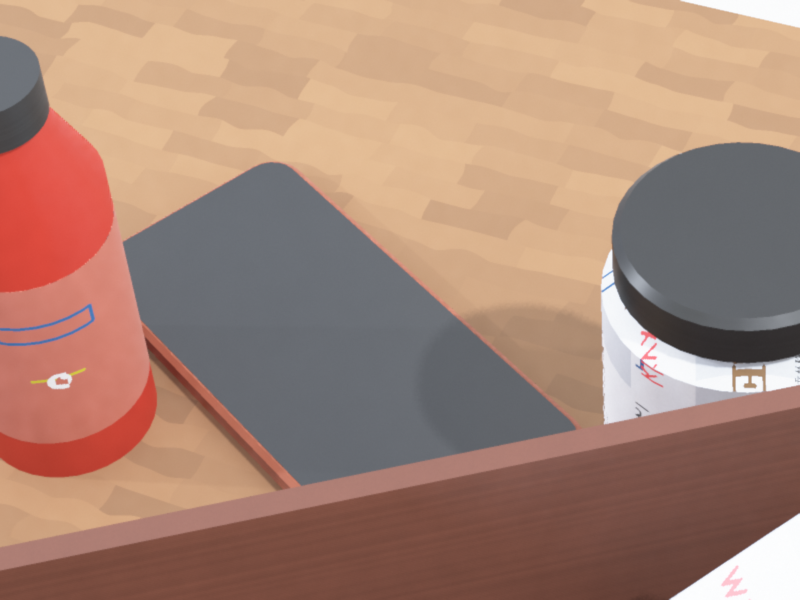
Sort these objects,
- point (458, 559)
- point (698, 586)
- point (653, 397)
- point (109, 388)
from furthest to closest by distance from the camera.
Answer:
point (109, 388) → point (653, 397) → point (458, 559) → point (698, 586)

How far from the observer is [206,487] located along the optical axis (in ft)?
2.150

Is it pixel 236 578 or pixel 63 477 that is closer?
pixel 236 578

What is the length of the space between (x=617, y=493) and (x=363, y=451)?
14.7 centimetres

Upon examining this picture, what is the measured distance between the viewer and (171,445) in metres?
0.667

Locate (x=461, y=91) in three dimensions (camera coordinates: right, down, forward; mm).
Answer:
(19, -66, 756)

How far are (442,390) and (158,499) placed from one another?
0.274ft

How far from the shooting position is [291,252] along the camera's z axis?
0.702 metres

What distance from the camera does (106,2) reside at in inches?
31.46

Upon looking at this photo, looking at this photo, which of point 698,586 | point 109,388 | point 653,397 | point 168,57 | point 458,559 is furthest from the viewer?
point 168,57

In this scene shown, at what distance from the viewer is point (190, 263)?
0.702 m

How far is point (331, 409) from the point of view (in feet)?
2.166

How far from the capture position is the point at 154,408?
26.52 inches

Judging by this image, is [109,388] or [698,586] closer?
[698,586]

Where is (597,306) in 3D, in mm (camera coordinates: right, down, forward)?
(57, 2, 690)

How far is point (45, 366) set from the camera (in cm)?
62.8

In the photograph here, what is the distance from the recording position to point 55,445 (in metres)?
0.651

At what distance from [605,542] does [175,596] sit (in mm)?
95

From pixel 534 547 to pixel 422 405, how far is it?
14.1cm

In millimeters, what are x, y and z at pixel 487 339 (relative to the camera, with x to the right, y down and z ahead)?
(25, 11, 684)

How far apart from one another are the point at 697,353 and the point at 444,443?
122mm

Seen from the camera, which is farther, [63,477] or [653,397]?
[63,477]

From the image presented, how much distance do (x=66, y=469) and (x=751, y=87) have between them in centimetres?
24.7
